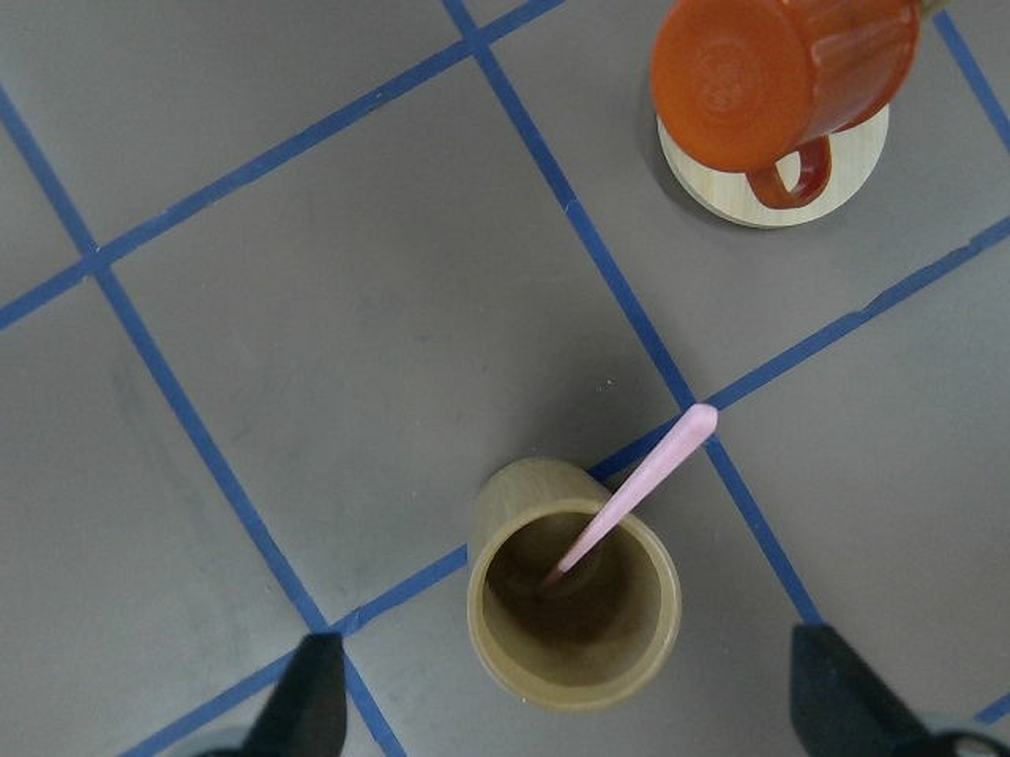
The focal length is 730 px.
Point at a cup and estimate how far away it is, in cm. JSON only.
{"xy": [576, 645], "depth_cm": 32.7}
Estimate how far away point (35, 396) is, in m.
0.391
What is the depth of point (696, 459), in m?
0.408
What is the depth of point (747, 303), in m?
0.409
